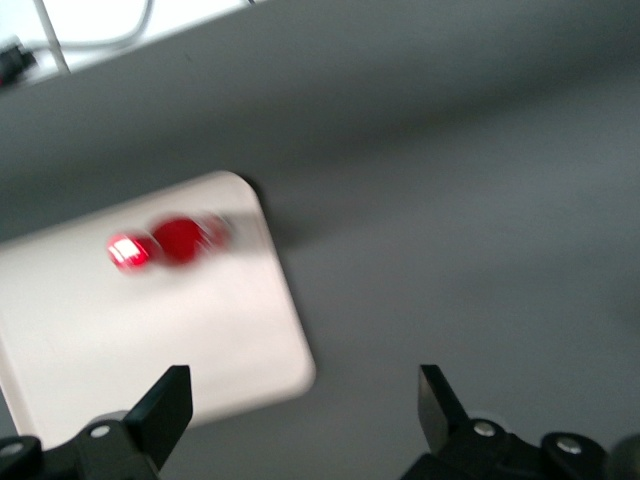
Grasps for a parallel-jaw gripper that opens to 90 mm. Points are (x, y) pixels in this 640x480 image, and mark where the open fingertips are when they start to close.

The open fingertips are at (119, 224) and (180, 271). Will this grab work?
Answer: Yes

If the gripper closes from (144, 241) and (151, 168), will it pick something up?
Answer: No

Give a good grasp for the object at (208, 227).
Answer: [[157, 285], [165, 214]]

